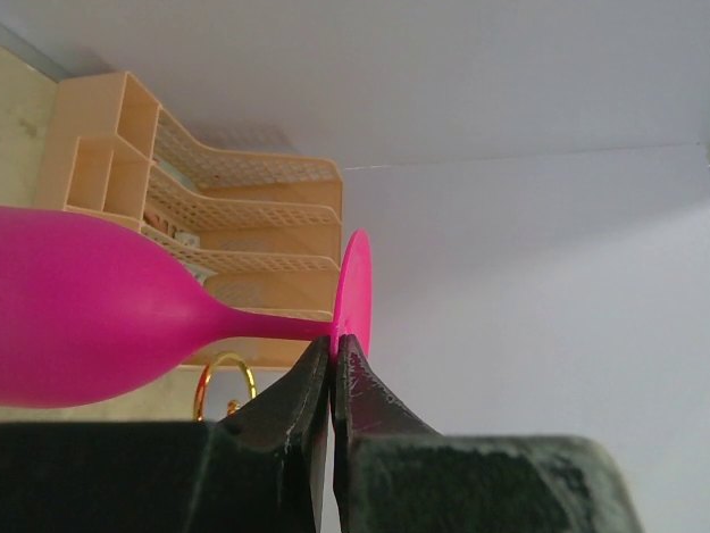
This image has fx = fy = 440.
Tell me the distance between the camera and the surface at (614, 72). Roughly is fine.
Approx. 22 inches

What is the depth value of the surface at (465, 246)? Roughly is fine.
Approx. 33 inches

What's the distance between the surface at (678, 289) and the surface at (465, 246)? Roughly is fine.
Approx. 15 inches

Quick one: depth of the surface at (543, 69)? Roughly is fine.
Approx. 22 inches

